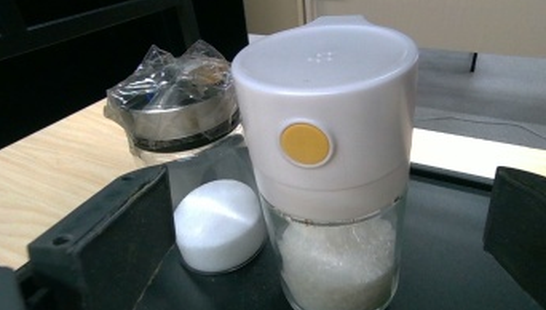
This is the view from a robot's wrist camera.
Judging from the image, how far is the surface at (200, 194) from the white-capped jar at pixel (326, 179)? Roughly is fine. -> 0.08 m
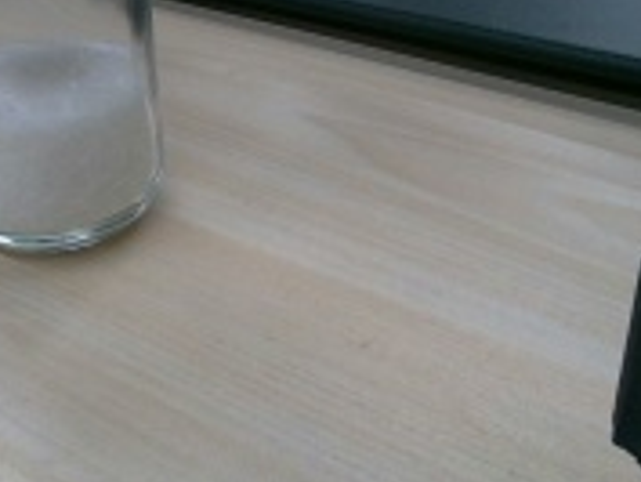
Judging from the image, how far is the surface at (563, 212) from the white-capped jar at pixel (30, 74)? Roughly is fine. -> 0.15 m
